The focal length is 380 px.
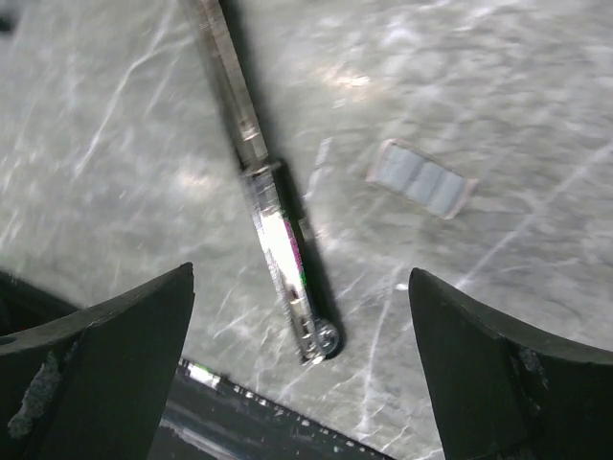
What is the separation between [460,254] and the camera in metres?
0.25

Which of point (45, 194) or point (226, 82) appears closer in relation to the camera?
point (226, 82)

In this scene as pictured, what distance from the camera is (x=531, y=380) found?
6.4 cm

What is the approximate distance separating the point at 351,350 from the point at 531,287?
0.13 metres

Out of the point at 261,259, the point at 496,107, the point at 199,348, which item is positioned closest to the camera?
the point at 496,107

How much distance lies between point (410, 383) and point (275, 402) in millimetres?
112

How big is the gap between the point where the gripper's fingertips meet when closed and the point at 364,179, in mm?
127

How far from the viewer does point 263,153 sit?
252 mm

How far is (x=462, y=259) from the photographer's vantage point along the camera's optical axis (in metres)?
0.25

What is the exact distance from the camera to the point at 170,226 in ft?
1.00

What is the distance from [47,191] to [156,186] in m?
0.11

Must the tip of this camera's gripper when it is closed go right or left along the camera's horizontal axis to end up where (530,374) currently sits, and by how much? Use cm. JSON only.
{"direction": "right", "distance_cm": 4.3}

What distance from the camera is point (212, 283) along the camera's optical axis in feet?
1.00

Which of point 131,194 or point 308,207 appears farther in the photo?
point 131,194

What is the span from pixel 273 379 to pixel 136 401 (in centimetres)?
22.1

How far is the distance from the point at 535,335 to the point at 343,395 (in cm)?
23.9

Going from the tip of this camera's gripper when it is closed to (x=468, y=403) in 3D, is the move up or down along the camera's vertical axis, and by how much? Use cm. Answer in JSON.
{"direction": "down", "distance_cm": 2.4}

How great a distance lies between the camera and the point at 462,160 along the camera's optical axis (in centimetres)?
24.1

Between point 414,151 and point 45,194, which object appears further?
point 45,194

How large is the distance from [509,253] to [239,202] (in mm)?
191

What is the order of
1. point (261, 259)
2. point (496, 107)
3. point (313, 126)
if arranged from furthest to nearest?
point (261, 259) → point (313, 126) → point (496, 107)

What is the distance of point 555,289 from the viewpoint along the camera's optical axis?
0.792 feet

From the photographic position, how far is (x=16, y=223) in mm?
345

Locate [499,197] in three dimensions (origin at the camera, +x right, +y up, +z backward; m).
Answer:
(0.119, 0.019, -0.240)

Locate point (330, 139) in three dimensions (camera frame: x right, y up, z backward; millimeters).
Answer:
(12, 61, -259)

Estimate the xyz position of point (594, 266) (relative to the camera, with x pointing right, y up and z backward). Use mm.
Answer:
(176, -24, -233)

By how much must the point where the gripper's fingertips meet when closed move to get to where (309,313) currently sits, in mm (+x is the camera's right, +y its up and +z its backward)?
(3, -44, -125)
